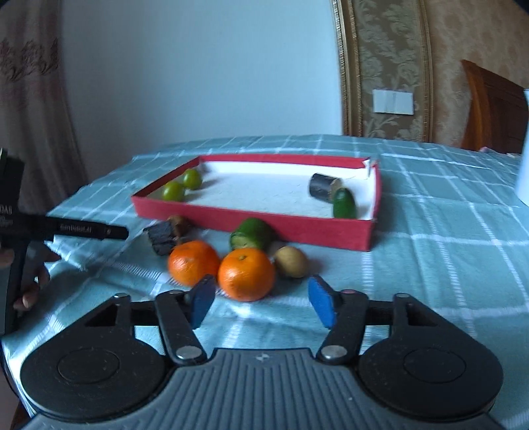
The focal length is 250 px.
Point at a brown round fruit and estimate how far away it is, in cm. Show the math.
Position in the image: (291, 262)
Edges: (291, 246), (291, 277)
Span in pixels = 277 − 246 = 31 px
Actual span ≈ 2.5 cm
Depth = focal length × actual span / span in pixels = 250 × 2.5 / 31 = 20.2 cm
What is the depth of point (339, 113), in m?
0.863
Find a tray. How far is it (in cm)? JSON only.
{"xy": [267, 187], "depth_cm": 36.6}
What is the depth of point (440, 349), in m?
0.048
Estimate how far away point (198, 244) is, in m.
0.205
